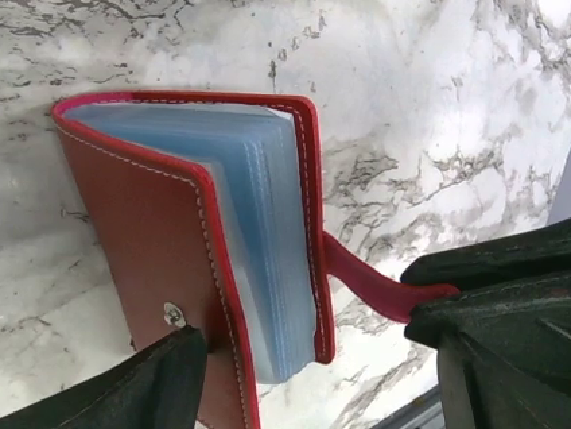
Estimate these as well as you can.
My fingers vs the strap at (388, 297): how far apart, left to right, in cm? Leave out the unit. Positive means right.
2.1
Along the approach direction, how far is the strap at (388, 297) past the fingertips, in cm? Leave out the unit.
1.4
